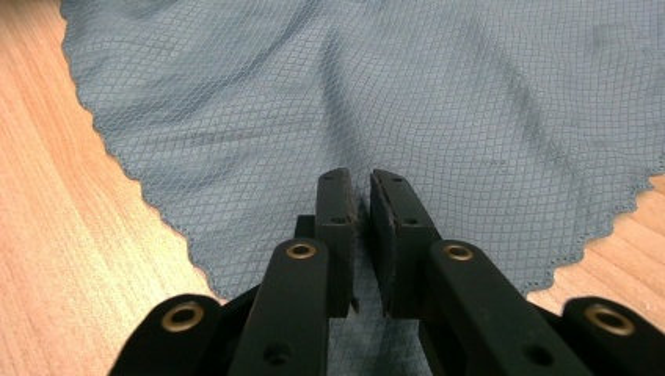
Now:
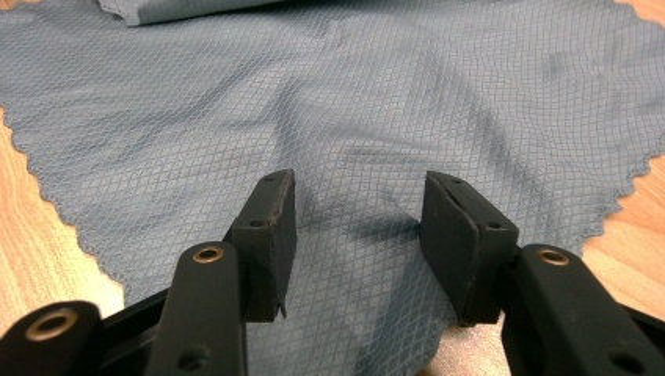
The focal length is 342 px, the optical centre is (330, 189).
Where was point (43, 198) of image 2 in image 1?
[106, 152]
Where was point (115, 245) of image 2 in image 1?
[177, 200]
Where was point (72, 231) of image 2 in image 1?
[137, 186]
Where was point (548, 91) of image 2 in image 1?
[588, 63]
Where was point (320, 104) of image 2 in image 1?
[364, 70]
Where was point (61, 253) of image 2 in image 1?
[126, 207]
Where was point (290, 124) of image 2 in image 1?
[336, 90]
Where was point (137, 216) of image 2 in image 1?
[195, 175]
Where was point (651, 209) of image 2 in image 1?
out of view
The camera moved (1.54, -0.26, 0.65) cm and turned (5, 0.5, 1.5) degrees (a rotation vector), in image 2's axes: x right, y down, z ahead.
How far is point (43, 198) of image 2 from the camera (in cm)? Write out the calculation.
Match in image 1: (106, 152)
Lens distortion: small
Without the rotation = (106, 152) rotated by (-5, -0.5, -1.5) degrees = (102, 188)
Disparity in x = 102 - 43 = 59 px
Pixels from centre = 102 - 330 = -228 px
Depth = (focal length * move right - pixels from centre * move ahead) / disparity = (342 * 1.54 - (-228) * 0.65) / 59 = (526.68 - (-148.2)) / 59 = 674.88 / 59 = 11.4 cm
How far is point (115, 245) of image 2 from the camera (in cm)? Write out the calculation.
Match in image 1: (177, 200)
Lens distortion: small
Without the rotation = (177, 200) rotated by (-5, -0.5, -1.5) degrees = (173, 234)
Disparity in x = 173 - 115 = 58 px
Pixels from centre = 173 - 330 = -157 px
Depth = (focal length * move right - pixels from centre * move ahead) / disparity = (342 * 1.54 - (-157) * 0.65) / 58 = (526.68 - (-102.05)) / 58 = 628.73 / 58 = 10.8 cm
